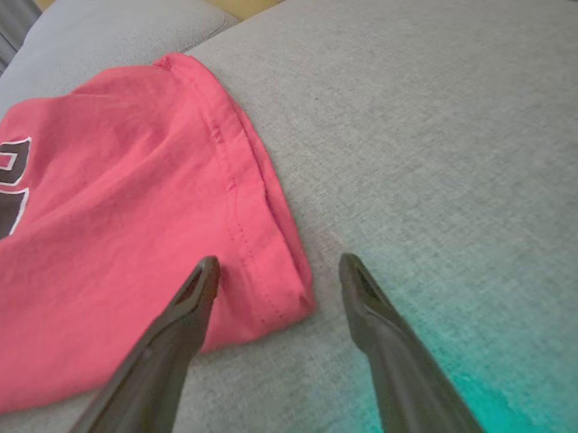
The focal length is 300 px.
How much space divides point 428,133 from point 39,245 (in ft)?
0.593

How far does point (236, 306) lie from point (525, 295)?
88mm

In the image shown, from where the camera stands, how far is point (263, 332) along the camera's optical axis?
9.4 centimetres

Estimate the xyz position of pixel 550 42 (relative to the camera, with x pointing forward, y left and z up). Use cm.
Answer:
(15.8, -13.4, 8.9)

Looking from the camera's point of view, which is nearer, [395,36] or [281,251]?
[281,251]

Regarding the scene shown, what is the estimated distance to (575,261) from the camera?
88 millimetres

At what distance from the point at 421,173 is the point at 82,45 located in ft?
2.161

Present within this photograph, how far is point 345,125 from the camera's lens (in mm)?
152

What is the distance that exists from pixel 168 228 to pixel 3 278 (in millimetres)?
76

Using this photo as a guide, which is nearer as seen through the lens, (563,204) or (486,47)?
(563,204)

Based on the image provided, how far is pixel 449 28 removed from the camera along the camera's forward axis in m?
0.189

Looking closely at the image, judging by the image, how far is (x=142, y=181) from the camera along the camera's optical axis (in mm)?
144

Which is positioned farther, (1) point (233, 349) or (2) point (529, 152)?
(2) point (529, 152)

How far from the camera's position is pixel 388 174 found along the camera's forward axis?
12.6cm

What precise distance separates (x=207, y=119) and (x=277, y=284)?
0.110 metres

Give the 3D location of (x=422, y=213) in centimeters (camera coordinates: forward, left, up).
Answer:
(11.1, -4.9, 0.1)

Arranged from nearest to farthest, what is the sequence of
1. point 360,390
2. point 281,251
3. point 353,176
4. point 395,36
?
1. point 360,390
2. point 281,251
3. point 353,176
4. point 395,36

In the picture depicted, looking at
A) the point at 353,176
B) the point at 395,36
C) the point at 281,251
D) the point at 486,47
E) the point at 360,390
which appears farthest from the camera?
the point at 395,36

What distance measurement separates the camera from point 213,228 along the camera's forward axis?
122 millimetres

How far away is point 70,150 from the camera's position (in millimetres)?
176

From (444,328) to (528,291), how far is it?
26mm

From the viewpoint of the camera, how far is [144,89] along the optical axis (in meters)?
0.196

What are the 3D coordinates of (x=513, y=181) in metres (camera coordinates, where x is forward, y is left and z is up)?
(0.110, -0.081, 0.013)
